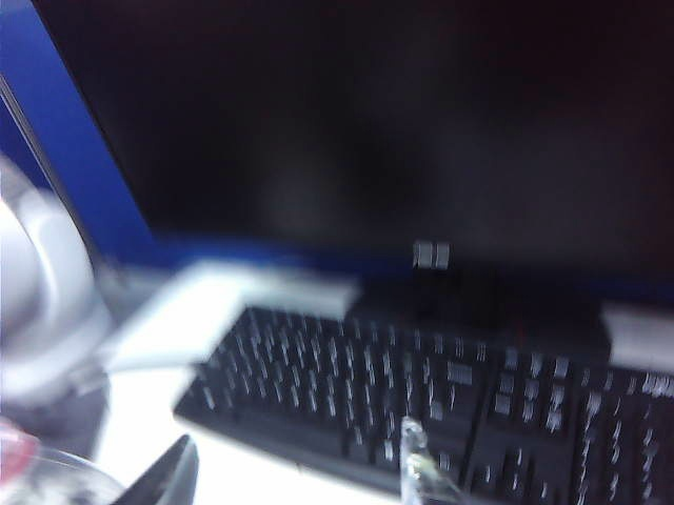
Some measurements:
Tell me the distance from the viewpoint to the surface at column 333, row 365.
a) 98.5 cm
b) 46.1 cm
b

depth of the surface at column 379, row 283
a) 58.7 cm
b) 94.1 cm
a

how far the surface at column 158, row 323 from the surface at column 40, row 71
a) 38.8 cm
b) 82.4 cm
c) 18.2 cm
a

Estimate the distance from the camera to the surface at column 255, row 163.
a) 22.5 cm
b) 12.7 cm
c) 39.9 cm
c

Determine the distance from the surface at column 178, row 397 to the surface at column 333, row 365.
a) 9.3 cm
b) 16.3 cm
b

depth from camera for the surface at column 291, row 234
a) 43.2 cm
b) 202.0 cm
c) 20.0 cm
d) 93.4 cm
a

